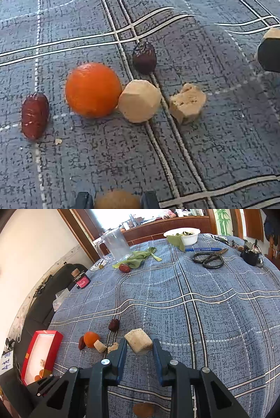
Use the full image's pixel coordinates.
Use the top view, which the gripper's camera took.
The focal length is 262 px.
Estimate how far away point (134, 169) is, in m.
0.14
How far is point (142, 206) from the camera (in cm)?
11.4
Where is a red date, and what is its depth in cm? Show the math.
Pixel: (35, 115)
Endpoints: (20, 116), (49, 116)
Size in the image = 49 − 20 = 29 px
Real size ≈ 1.8 cm
Distance = focal length × real size / size in the image = 262 × 1.8 / 29 = 16.3 cm
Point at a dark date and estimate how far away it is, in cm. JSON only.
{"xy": [145, 57], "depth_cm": 17.8}
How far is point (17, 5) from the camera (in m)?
0.26
